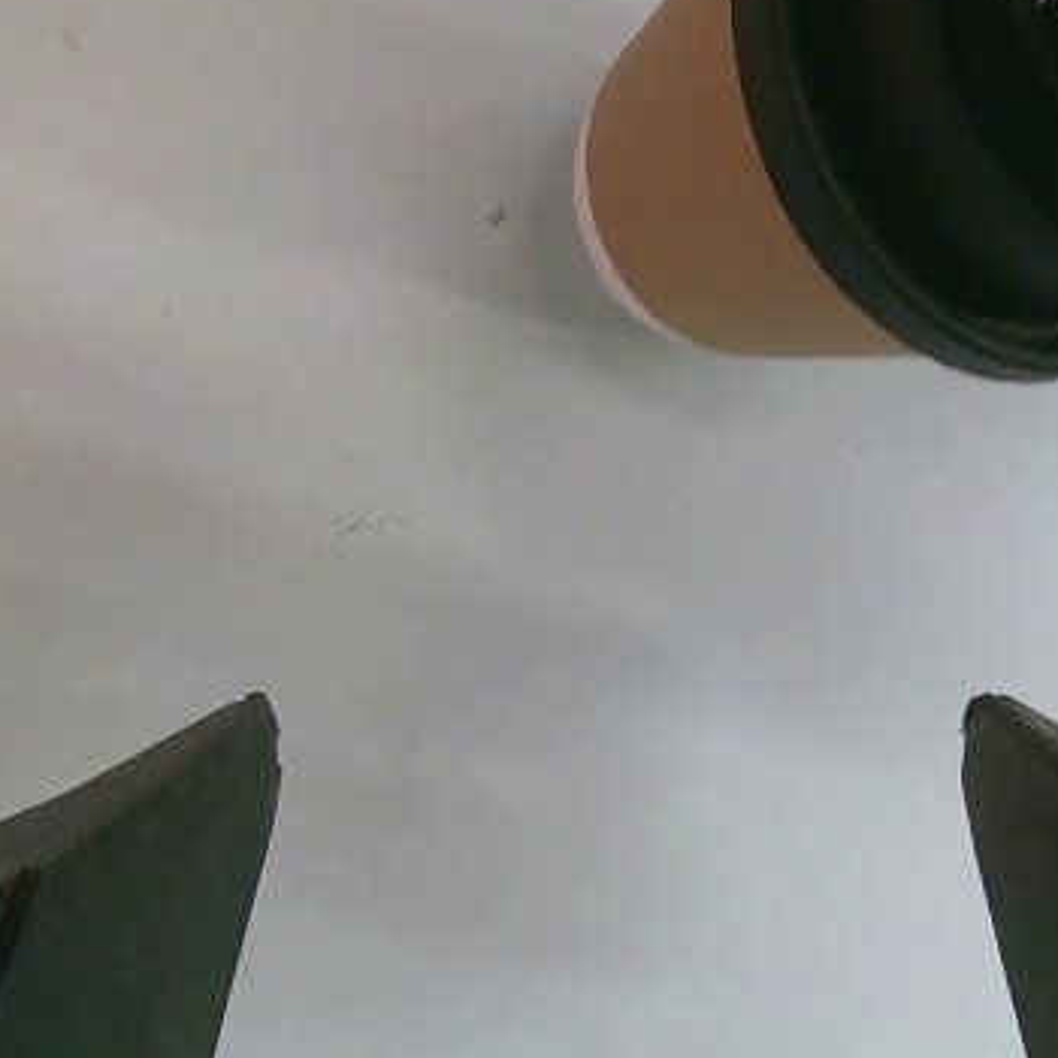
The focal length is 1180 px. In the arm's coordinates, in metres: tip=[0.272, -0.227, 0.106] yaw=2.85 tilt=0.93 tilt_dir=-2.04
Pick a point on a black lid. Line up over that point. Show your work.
Black lid: at (1026, 222)
Going straight down, the gripper lands at: (515, 694)
Error right in the picture ≈ 0.045 m
Error up in the picture ≈ 0.060 m
Picture right, in the arm's axes = (cos(yaw), sin(yaw)) = (cos(2.85), sin(2.85)) = (-0.958, 0.287)
Picture up, in the arm's axes = (-sin(yaw), cos(yaw)) = (-0.287, -0.958)
Move = error right × picture right + error up × picture up = 0.045 × (-0.958, 0.287) + 0.060 × (-0.287, -0.958) = (-0.060, -0.045) m
Goal = tip + move = (0.272, -0.227) + (-0.060, -0.045) = (0.212, -0.272) m
Length of the move = √((-0.060)² + (-0.045)²) = 0.075 m
Lined up before the move (within 0.02 m)? 0.075 ≥ 0.02, so no
